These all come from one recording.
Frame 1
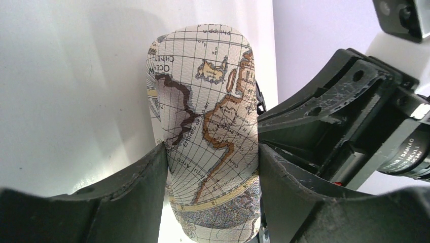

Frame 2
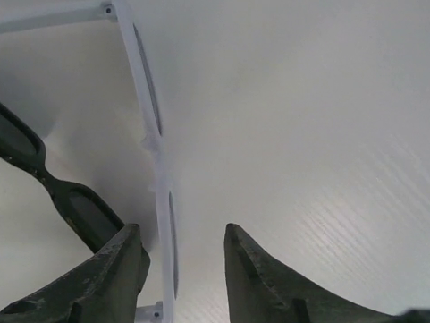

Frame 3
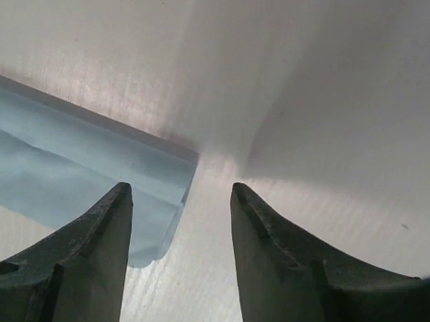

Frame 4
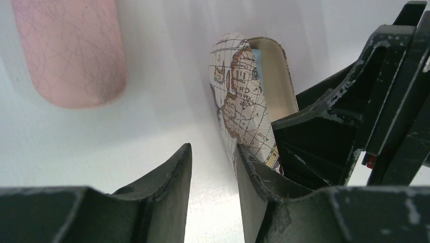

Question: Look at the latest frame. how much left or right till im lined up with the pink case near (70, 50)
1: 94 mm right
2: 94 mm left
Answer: 2

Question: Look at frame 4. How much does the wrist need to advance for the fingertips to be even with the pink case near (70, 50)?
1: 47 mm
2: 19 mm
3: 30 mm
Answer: 1

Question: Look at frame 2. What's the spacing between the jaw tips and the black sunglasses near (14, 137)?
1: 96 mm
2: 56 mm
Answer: 1

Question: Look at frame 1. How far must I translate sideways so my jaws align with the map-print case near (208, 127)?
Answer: 3 mm left

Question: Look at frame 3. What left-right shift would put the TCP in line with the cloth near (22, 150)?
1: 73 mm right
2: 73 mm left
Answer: 2

